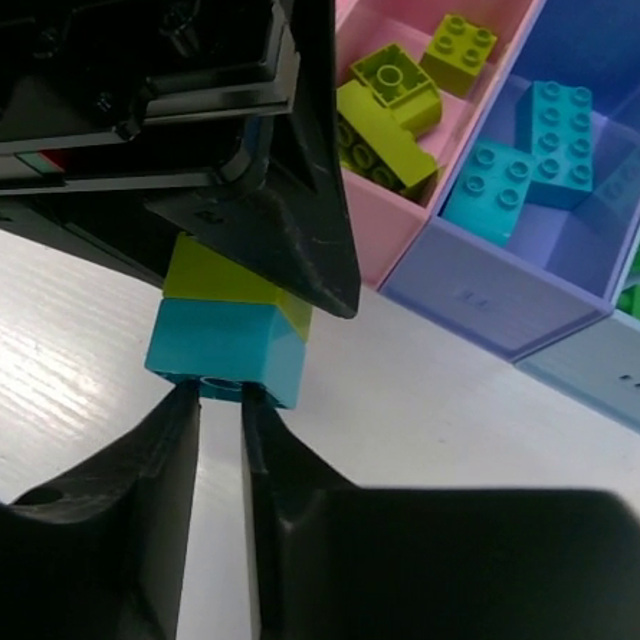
In the photo, the cyan brick @ 554,112 appears, relative to the narrow pink bin @ 420,10, more to the right.
Best lateral move for the gripper to clear the lime green brick @ 459,51: left.
For the narrow pink bin @ 420,10 versus the cyan brick @ 554,112 in the camera frame, the vertical direction is up.
